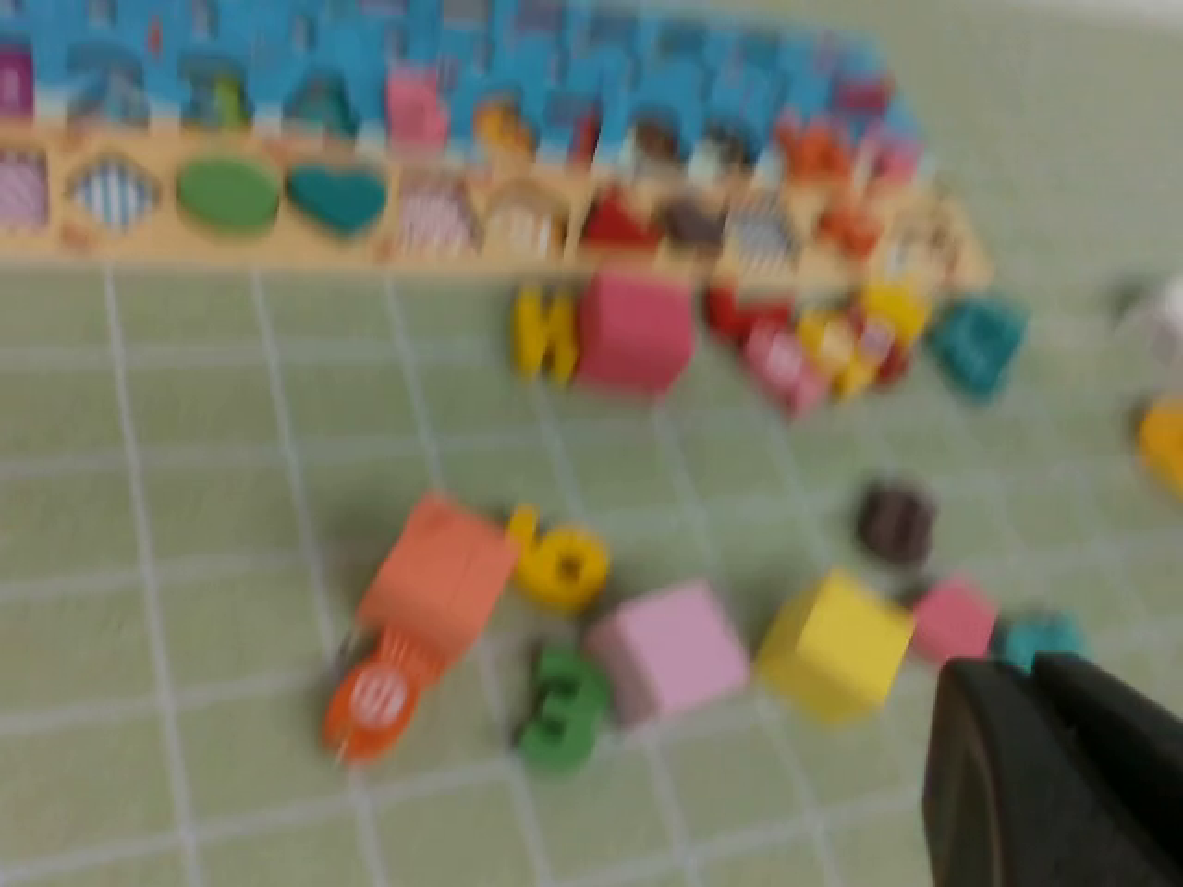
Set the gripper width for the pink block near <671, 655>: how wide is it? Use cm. The pink block near <671, 655> is roughly 4.2 cm across.
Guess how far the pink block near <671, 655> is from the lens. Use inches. The range from the camera to the pink block near <671, 655> is 13.6 in.
